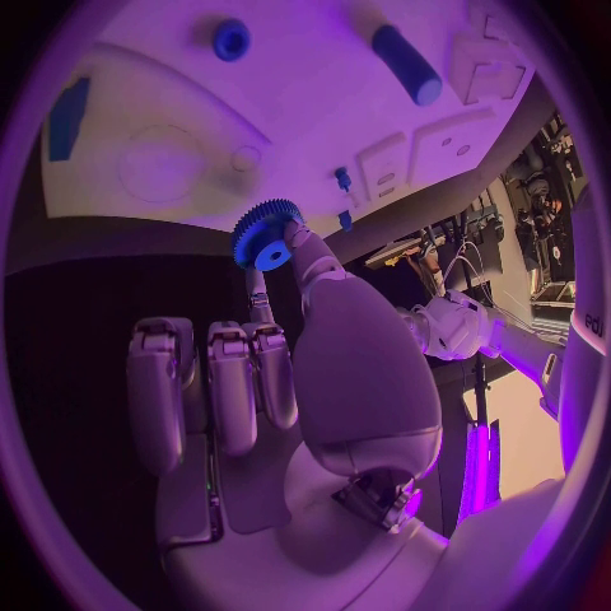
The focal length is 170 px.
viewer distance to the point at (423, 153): 5.2 inches
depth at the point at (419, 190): 9.4 inches
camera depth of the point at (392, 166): 6.0 inches
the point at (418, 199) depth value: 10.8 inches
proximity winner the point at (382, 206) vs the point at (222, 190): the point at (222, 190)
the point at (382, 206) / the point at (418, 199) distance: 3.8 inches
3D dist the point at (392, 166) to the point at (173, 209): 8.9 inches
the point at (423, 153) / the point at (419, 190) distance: 5.3 inches
